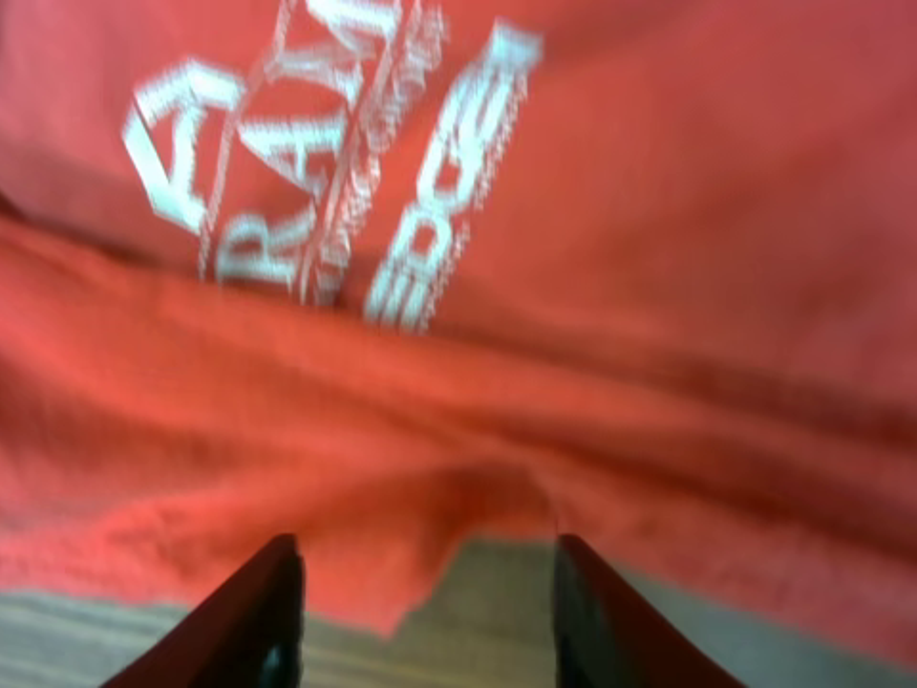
What is the lateral distance, with direction, from the gripper tips to the red T-shirt at (390, 278) (m)? Just the number. Positive means right. -0.010
Vertically, in the tool's frame, how far is it from the tool tip's line to the red T-shirt at (390, 278) (m)? Just the number. Positive means down. -0.015
Advance the TCP 0.1 metres along its approach direction: would it remain short of the red T-shirt at (390, 278)? (yes/no) no
